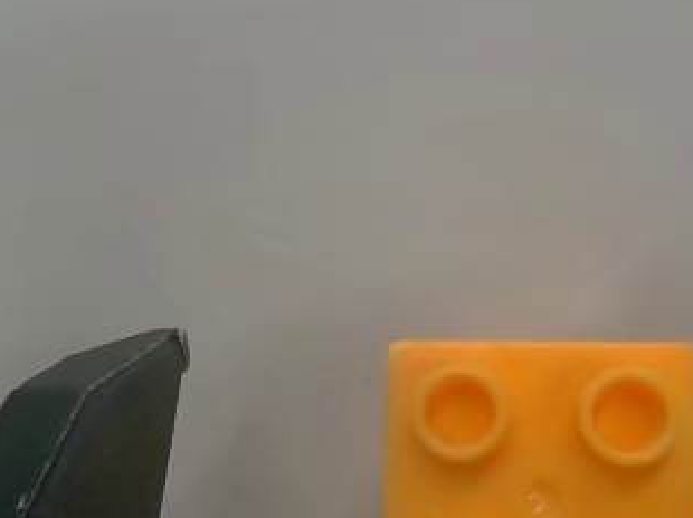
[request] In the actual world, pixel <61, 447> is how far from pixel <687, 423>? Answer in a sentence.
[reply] The 3D distance between pixel <61, 447> and pixel <687, 423> comes to 0.06 meters.
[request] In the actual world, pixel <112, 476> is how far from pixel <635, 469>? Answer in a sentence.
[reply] The 3D distance between pixel <112, 476> and pixel <635, 469> comes to 0.05 meters.
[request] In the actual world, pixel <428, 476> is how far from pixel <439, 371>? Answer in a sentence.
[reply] The 3D distance between pixel <428, 476> and pixel <439, 371> comes to 0.01 meters.
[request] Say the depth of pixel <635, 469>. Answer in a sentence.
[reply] The camera is separated from pixel <635, 469> by 0.08 meters.
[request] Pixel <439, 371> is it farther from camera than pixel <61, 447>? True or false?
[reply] true
